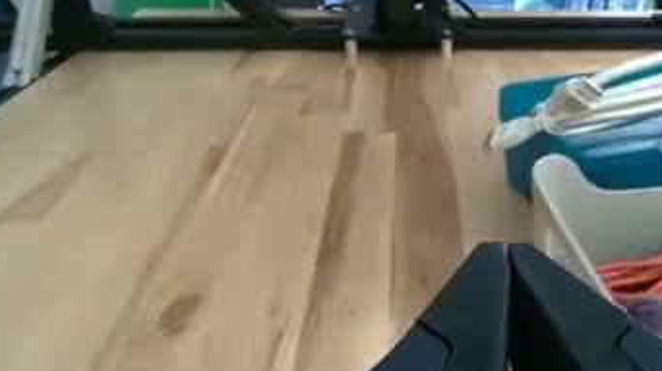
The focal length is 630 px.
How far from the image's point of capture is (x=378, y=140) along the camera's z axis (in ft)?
1.67

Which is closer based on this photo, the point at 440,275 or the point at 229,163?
the point at 440,275

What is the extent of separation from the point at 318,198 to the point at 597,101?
200 mm

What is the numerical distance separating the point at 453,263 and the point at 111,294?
0.19 meters

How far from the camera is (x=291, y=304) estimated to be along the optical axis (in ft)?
1.14

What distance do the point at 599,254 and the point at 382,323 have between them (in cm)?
12.2

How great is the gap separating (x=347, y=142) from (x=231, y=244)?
0.15m

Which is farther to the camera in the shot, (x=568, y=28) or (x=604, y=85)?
(x=568, y=28)

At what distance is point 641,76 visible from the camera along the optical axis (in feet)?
1.12

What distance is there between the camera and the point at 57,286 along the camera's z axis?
0.38 metres

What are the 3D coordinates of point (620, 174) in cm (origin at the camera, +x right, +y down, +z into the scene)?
(16.2, -0.6, 33.0)

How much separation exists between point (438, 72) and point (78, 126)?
0.33 m

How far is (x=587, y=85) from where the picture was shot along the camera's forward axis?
31.0 cm

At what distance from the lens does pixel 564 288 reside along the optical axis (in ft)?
0.27

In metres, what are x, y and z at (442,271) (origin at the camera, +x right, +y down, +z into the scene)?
(0.064, 0.049, 0.356)

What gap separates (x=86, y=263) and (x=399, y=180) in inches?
7.92

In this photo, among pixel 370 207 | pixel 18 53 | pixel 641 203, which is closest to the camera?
pixel 641 203

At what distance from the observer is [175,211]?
1.438 feet

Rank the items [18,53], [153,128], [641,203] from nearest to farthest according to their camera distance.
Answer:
[641,203] → [153,128] → [18,53]

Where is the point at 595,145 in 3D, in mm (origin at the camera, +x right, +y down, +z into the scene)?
(148, -22, 333)

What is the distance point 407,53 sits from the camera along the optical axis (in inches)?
27.47

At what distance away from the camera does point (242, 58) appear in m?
0.71

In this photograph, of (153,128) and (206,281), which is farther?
(153,128)
